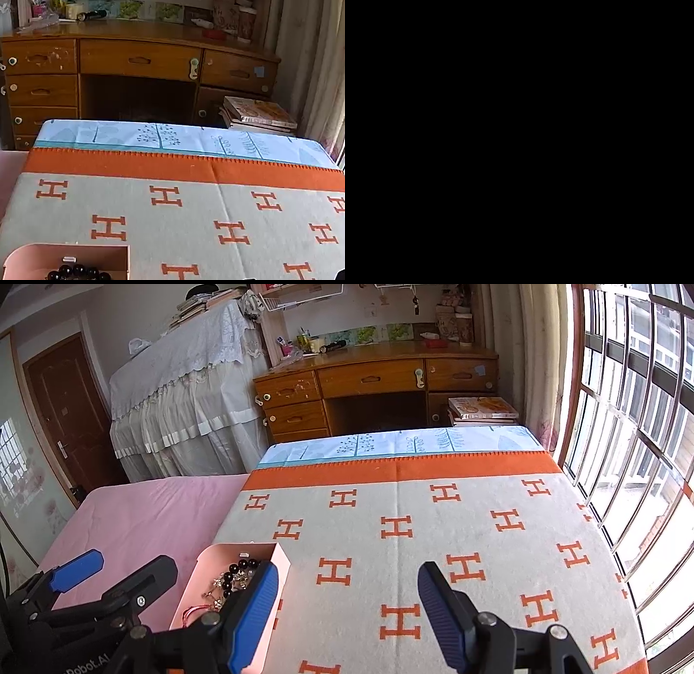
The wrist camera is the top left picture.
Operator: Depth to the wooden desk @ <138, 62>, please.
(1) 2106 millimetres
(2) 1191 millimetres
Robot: 2
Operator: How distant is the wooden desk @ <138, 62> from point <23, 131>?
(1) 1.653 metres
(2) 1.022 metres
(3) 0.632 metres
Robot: 3
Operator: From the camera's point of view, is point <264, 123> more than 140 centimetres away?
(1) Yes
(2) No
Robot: 2
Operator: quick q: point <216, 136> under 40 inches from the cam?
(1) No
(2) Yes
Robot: 2
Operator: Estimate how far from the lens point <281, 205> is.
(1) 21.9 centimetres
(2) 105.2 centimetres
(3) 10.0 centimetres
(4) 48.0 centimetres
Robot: 4
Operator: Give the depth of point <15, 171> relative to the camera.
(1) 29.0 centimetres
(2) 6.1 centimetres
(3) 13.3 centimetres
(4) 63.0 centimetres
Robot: 4
